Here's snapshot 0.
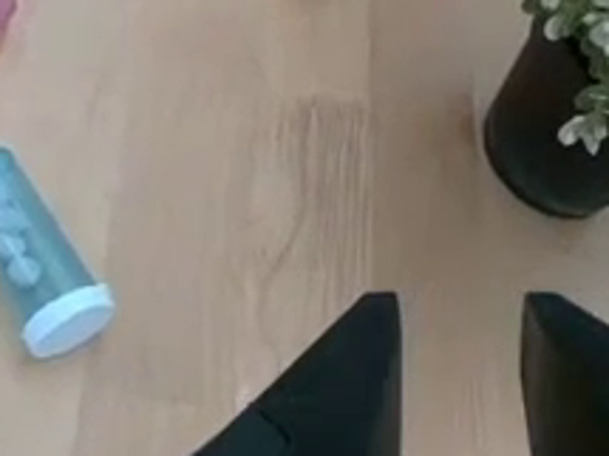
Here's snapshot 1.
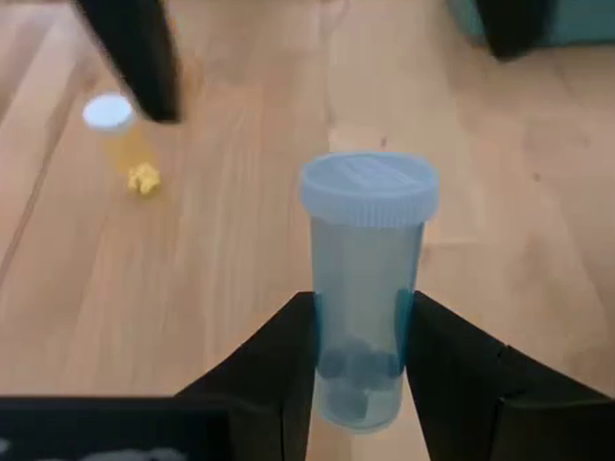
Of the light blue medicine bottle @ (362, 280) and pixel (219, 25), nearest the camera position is the light blue medicine bottle @ (362, 280).
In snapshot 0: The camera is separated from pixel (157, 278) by 30.3 centimeters.
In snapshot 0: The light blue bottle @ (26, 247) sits 27.4 centimeters from the camera.
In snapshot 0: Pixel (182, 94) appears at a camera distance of 34.1 centimeters.
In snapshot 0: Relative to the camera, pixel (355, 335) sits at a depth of 9.2 centimeters.
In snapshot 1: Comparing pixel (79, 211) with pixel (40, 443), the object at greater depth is pixel (79, 211).
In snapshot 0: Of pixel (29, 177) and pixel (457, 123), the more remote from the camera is pixel (457, 123).
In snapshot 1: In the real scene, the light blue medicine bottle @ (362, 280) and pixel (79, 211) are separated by 24.0 centimeters, point to point.
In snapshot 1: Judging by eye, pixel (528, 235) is 25.1 centimeters from the camera.
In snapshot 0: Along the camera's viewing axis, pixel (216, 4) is 36.7 centimeters out.
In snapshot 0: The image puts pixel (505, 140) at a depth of 36.2 centimeters.
